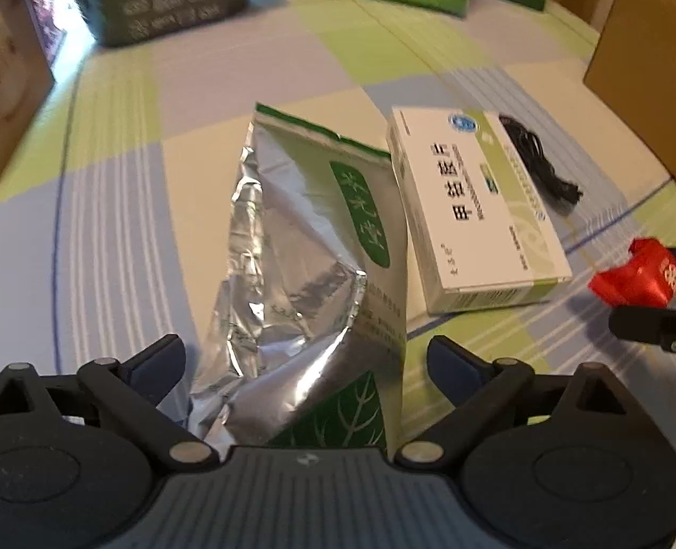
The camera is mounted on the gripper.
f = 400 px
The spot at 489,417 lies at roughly 7 centimeters from the camera.
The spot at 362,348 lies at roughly 13 centimeters from the camera.
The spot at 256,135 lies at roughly 17 centimeters from the camera.
